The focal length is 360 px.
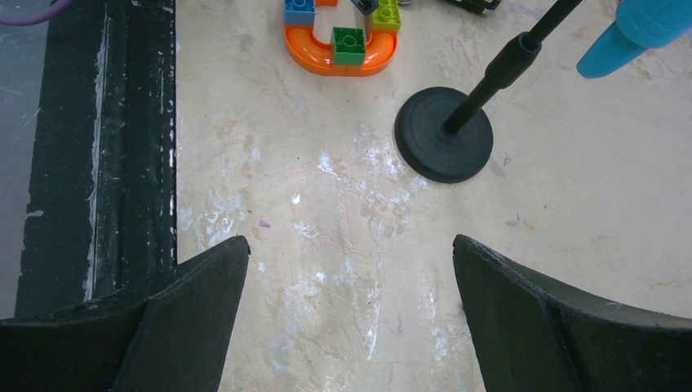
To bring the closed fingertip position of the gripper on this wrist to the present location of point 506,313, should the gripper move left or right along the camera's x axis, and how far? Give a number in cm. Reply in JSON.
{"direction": "right", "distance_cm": 4.5}

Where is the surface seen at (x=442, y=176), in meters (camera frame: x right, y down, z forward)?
(0.093, -0.025, 0.366)

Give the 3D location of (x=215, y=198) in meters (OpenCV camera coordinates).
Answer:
(-0.127, -0.003, 0.328)

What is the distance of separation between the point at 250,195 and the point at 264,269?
7.1 centimetres

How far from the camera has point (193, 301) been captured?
97 mm

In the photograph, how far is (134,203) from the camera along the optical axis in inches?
12.16

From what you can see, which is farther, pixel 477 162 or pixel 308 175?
pixel 477 162

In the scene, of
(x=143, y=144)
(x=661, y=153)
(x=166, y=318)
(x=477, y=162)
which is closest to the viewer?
(x=166, y=318)

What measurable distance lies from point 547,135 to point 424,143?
167mm

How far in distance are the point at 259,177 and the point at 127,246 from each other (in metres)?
0.13

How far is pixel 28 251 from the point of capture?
280 mm

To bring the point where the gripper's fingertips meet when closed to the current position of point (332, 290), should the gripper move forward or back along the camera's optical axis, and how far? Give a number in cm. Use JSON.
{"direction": "forward", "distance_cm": 17.6}

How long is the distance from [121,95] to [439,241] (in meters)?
0.34

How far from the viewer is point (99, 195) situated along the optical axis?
0.30 metres

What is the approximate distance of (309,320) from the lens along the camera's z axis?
1.028 ft

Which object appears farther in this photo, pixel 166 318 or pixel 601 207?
pixel 601 207

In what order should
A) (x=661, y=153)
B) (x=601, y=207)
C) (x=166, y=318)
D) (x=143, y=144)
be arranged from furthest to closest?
(x=661, y=153) → (x=601, y=207) → (x=143, y=144) → (x=166, y=318)

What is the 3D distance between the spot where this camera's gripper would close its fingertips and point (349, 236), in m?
0.19

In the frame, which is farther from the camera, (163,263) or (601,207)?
(601,207)

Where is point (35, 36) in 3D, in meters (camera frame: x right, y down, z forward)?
(-0.298, -0.154, 0.329)

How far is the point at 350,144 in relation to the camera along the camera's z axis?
0.37m

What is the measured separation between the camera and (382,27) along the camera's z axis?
39.0cm

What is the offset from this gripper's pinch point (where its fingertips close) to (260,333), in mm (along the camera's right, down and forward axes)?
(-77, 88, 155)

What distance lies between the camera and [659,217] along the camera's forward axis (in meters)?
0.42

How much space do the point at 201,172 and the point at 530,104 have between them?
1.250 ft

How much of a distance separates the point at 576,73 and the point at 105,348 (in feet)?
1.81

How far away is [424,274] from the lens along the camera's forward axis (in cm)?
34.4
